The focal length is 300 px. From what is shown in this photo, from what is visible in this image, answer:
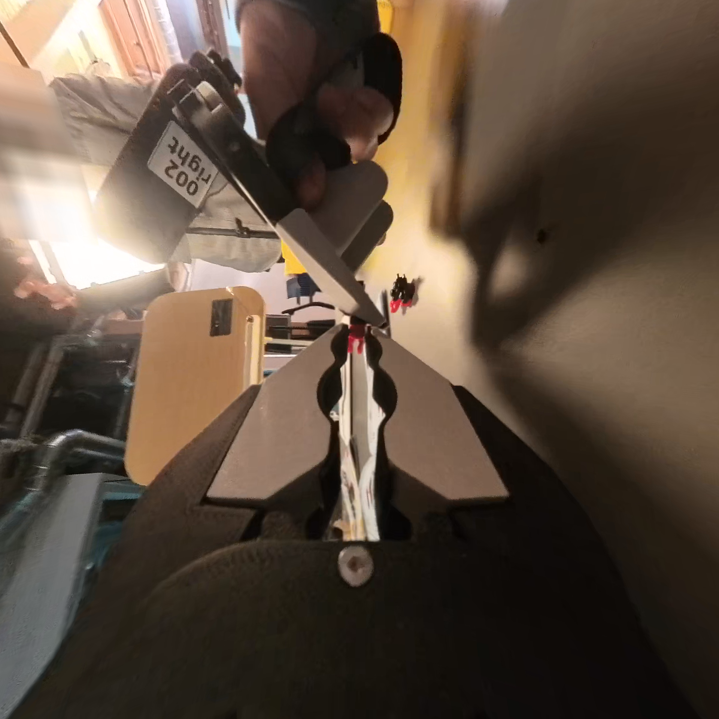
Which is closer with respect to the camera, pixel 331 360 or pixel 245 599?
pixel 245 599

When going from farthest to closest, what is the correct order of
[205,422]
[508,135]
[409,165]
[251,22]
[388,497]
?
[205,422] → [409,165] → [251,22] → [508,135] → [388,497]

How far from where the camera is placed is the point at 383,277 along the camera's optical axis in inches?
10.98

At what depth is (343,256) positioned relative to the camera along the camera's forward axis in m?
0.170

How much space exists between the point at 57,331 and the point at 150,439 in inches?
122.18

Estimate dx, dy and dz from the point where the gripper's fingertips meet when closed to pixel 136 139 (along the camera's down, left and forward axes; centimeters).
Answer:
(-10.5, 12.2, 1.3)

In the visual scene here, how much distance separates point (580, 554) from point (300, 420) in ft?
0.216

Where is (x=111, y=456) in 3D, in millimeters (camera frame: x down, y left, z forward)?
(880, 2257, 2741)

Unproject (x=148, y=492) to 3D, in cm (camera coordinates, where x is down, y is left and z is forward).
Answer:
(2.9, 4.6, 6.5)

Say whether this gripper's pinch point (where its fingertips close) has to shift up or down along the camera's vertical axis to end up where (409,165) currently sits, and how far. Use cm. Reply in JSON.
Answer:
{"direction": "up", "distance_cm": 11.8}

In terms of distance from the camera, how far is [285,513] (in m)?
0.064

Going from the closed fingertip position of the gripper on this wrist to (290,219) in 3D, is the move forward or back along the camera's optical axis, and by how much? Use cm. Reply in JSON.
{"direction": "back", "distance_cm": 1.9}

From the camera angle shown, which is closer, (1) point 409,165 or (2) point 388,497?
(2) point 388,497

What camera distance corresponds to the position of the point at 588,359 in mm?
74

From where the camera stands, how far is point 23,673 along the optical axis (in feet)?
6.252

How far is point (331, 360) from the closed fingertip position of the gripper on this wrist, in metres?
0.049

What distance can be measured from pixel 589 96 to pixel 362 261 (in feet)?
0.373

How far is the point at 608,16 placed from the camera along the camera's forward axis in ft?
0.229

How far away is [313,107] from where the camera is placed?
0.464ft

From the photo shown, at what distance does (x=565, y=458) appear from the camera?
8.0 centimetres

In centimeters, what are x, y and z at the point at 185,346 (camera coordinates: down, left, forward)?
(-2.3, 31.4, 54.3)

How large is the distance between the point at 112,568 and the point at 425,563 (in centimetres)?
5.4

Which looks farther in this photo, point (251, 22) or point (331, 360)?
point (251, 22)

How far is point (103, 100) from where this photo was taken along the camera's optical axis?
2.987 ft

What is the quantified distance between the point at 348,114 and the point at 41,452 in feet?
10.683

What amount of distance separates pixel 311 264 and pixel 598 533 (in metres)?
0.135

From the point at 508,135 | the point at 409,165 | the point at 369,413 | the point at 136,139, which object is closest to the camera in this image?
the point at 508,135
